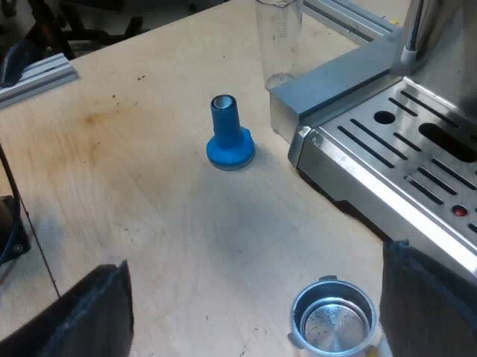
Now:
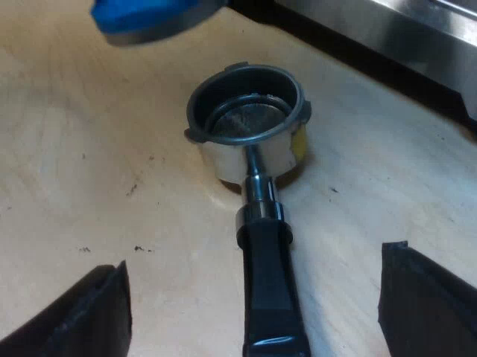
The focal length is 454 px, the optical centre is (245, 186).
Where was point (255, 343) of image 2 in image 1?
out of view
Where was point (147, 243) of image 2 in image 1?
out of view
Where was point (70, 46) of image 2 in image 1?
[200, 213]
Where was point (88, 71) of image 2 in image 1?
[212, 238]
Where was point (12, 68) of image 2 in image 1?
[157, 226]
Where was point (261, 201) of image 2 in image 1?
out of view
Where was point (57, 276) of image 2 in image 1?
out of view
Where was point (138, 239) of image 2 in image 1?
out of view
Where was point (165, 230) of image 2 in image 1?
out of view
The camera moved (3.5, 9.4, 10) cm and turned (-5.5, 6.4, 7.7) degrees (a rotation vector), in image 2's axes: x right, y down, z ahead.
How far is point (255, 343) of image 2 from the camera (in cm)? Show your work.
Match in image 1: out of view, so can't triangulate
Depth ≈ 17.0 cm
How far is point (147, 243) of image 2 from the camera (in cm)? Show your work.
Match in image 1: out of view, so can't triangulate
Depth ≈ 23.2 cm
